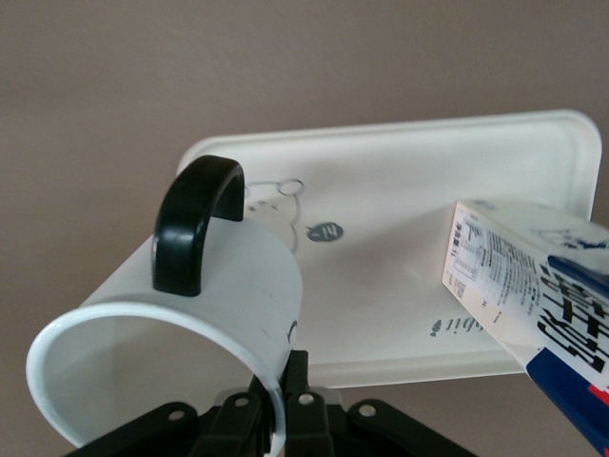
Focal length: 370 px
[request] From the camera, how far is the spot at pixel (527, 372) in cm? Roughly is fine. Return JSON.
[reply] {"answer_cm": 20}
[request] From the camera, how far is the spot at pixel (489, 199) in cm? Roughly is fine. Return JSON.
[reply] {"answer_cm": 29}
[request] From the camera, how far is the spot at pixel (231, 212) in cm? Roughly is fine. Return JSON.
[reply] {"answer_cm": 16}
[request] From the camera, how far is the spot at pixel (434, 137) in cm? Roughly is fine. Return JSON.
[reply] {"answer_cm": 27}
[request] From the camera, how far is the spot at pixel (579, 74) in cm? Roughly is fine. Return JSON.
[reply] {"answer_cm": 26}
